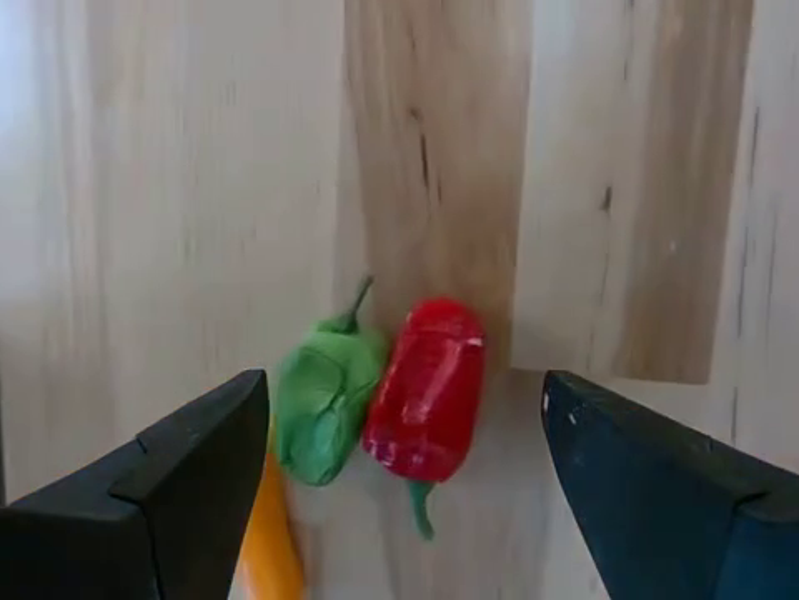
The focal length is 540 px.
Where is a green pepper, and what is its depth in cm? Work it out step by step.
Pixel: (322, 397)
Endpoints: (293, 475), (363, 282)
Size in pixels = √((363 − 293)² + (475 − 282)²) = 205 px
Actual size ≈ 5.0 cm
Distance = focal length × actual size / size in pixels = 540 × 5.0 / 205 = 13.2 cm
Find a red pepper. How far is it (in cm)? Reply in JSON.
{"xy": [430, 389], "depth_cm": 11.4}
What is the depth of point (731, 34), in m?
0.12
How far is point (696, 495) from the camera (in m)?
0.06
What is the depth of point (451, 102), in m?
0.13
